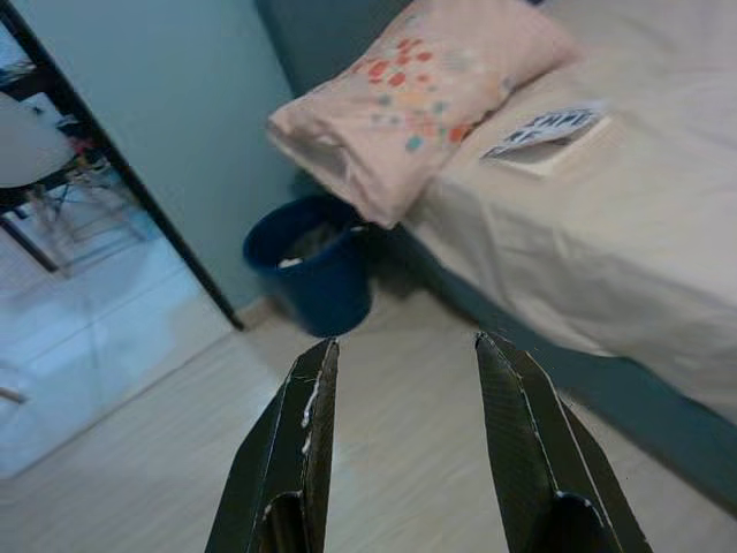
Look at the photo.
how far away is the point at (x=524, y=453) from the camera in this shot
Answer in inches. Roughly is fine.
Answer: 3
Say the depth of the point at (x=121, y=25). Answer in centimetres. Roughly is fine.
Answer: 90
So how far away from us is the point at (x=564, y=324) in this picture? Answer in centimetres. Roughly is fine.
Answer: 75
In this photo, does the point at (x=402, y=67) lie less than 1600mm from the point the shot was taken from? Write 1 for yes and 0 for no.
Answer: 1
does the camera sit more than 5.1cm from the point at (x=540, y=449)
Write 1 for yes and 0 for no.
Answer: 1
